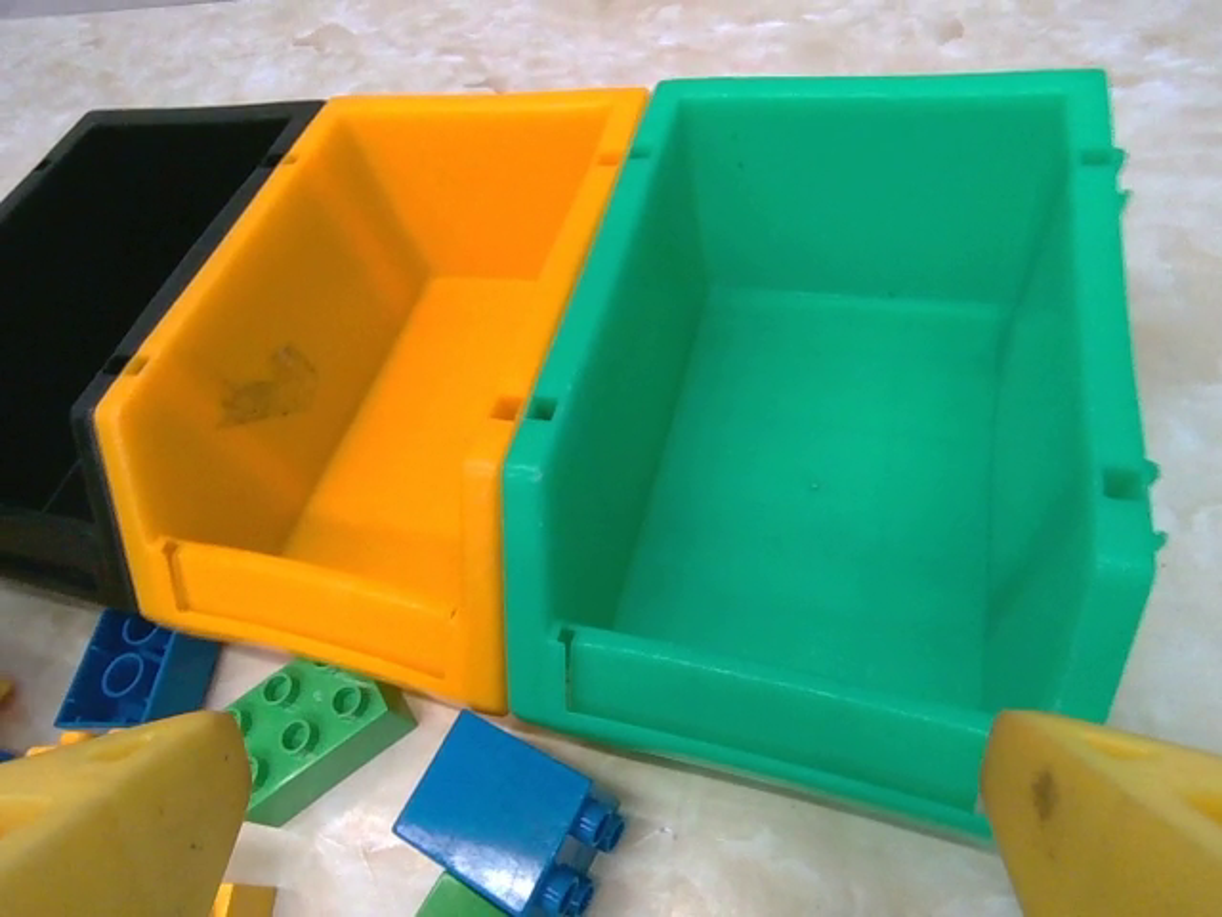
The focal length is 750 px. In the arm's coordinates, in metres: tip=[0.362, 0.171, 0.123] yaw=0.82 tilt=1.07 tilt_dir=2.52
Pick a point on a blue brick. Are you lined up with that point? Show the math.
Blue brick: pixel (501, 812)
Spot straight below the gripper: (719, 862)
Offset right in the picture: about -0.046 m
Offset up in the picture: about 0.008 m
Picture right, in the arm's axes = (cos(yaw), sin(yaw)) = (cos(0.82), sin(0.82)) = (0.682, 0.731)
Picture up, in the arm's axes = (-sin(yaw), cos(yaw)) = (-0.731, 0.682)
Move = offset right * picture right + offset up * picture up = -0.046 * (0.682, 0.731) + 0.008 * (-0.731, 0.682) = (-0.037, -0.028) m
New position = tip + move = (0.362, 0.171) + (-0.037, -0.028) = (0.325, 0.143) m
Distance to move = sqrt((-0.037)^2 + (-0.028)^2) = 0.046 m
Lined up (within 0.02 m)? 0.046 >= 0.02, so no
